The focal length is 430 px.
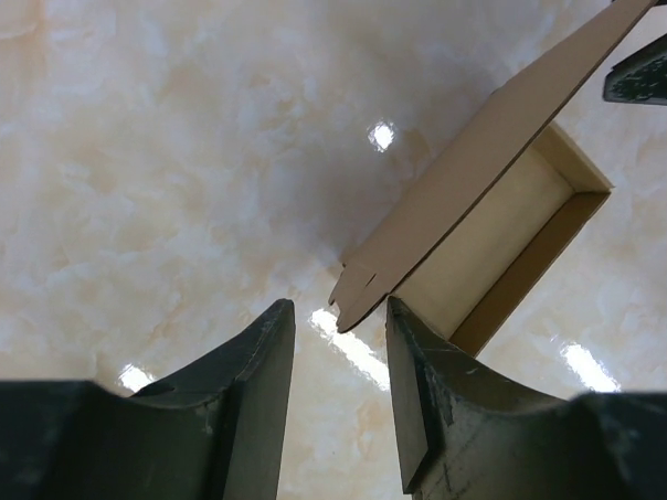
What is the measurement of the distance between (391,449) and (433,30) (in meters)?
0.245

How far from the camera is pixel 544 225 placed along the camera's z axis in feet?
0.848

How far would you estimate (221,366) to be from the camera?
0.288 feet

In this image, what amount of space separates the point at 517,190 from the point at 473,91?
0.063 m

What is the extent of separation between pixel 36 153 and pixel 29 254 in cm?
5.1

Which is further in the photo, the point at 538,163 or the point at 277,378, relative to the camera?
the point at 538,163

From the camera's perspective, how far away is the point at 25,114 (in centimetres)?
21.5

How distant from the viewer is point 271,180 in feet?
0.769

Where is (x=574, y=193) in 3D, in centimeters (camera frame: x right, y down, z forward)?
(14.5, -3.4, 25.8)

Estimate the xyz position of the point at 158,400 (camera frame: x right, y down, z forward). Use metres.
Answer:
(-0.027, 0.023, 0.065)

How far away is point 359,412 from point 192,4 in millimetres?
241

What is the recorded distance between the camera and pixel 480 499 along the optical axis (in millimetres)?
56

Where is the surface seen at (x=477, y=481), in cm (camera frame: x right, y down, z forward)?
(1.9, 3.1, 5.7)

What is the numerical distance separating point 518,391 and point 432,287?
0.184 m

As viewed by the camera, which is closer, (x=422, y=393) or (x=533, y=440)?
(x=533, y=440)

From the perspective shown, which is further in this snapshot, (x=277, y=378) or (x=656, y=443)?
(x=277, y=378)

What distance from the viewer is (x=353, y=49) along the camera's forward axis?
0.234 metres

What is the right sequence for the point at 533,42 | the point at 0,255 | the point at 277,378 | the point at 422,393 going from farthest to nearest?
the point at 533,42 → the point at 0,255 → the point at 277,378 → the point at 422,393

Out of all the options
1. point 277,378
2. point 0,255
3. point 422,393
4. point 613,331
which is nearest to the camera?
point 422,393

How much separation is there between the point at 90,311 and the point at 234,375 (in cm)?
18.3

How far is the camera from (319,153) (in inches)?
9.31

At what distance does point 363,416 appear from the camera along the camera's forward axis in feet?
0.836

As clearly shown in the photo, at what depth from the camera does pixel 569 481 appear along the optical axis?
3.5cm
